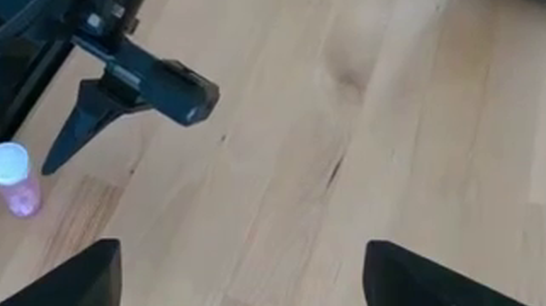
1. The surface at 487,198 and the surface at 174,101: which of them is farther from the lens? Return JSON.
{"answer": "surface at 487,198"}
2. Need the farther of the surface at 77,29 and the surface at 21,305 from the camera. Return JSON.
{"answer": "surface at 77,29"}
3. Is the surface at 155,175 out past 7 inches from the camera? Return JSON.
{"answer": true}
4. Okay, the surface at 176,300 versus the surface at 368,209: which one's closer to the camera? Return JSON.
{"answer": "surface at 176,300"}
